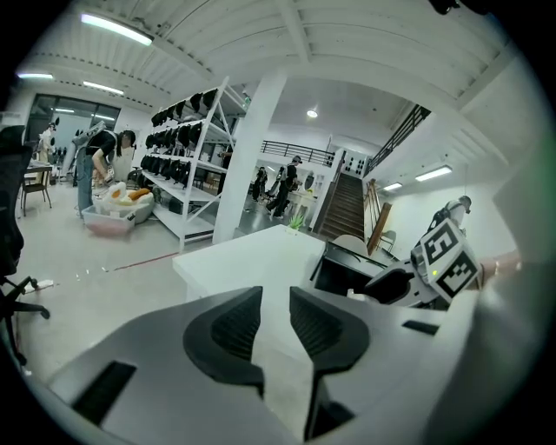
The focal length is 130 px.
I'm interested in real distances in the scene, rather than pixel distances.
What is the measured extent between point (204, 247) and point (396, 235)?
520.5 cm

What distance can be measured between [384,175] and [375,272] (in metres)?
5.094

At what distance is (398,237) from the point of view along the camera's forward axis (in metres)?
3.309

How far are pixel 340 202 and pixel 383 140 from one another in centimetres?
463.7

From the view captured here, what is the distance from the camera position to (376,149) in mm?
5563

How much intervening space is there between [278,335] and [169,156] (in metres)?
2.052

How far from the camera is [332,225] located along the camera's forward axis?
358.3 centimetres

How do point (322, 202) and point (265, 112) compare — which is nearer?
point (265, 112)

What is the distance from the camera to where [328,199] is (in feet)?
10.224

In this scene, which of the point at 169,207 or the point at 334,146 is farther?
the point at 334,146

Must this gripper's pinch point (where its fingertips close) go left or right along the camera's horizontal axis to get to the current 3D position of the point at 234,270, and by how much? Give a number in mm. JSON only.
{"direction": "left", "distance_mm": 96}

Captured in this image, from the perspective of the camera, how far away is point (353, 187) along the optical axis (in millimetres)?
5181

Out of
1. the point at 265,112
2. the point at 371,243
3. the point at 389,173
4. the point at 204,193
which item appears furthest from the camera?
the point at 389,173

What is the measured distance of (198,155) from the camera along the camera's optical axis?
1128 millimetres

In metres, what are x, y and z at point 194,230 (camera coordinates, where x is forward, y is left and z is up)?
(1.573, 1.113, -0.116)

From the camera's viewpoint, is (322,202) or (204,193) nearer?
(204,193)

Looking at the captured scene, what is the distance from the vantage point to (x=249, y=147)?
1.478 meters

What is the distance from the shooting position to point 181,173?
1.144m

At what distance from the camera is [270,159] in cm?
743.2

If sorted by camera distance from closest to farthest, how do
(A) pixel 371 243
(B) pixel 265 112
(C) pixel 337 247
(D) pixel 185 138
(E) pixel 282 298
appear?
1. (E) pixel 282 298
2. (C) pixel 337 247
3. (D) pixel 185 138
4. (B) pixel 265 112
5. (A) pixel 371 243

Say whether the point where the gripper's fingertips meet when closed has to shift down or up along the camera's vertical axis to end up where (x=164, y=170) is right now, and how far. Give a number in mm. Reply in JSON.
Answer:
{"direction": "up", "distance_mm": 694}

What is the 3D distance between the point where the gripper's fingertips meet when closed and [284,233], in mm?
510

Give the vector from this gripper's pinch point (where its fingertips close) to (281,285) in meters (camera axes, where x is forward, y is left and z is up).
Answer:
(0.146, 0.001, -0.078)

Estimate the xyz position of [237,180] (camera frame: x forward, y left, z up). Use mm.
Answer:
(1558, 502, 522)

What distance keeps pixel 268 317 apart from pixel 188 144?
67.71 inches

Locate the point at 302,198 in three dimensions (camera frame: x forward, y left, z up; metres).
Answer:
(3.208, -0.623, 0.588)

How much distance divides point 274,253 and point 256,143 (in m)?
1.606
